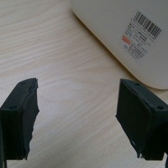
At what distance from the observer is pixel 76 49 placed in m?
0.198

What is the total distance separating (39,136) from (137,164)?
7.8 centimetres

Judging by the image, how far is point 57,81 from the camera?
168mm

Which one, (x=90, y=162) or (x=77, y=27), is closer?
(x=90, y=162)

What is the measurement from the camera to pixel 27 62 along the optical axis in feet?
0.567

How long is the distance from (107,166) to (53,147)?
0.140 ft

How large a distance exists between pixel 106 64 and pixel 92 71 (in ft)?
0.066

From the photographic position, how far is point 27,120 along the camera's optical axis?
76 millimetres

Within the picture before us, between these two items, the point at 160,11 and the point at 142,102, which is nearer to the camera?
the point at 142,102

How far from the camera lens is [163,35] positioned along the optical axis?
13.7 cm

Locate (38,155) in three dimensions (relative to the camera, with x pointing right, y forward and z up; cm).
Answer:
(-3.4, 12.8, -5.2)

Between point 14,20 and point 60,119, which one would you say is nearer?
point 60,119

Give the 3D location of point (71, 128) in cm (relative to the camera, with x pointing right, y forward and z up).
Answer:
(-1.0, 14.5, -3.6)

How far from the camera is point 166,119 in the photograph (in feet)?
0.249

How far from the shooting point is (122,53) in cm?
17.5

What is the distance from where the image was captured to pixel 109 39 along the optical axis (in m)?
0.181

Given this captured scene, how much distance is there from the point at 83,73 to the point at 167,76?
74mm

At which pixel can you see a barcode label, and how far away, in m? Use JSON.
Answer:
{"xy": [141, 35], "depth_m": 0.150}
